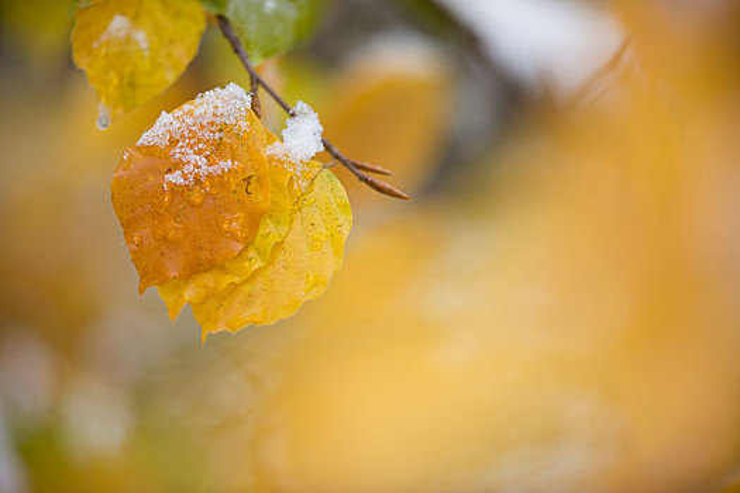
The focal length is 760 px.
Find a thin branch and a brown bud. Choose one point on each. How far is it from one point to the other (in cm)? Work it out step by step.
Thin branch: at (292, 113), depth ~ 18.9 cm
Brown bud: at (385, 188), depth ~ 17.8 cm
Offset across the image ~ 3.0 cm
Depth offset = 18.9 - 17.8 = 1.1 cm
Distance = sqrt(offset across the image**2 + depth offset**2) = sqrt(3.0**2 + 1.1**2) = 3.2 cm
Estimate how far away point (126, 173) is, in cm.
17.4
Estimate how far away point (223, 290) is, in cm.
17.8
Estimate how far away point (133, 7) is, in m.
0.207
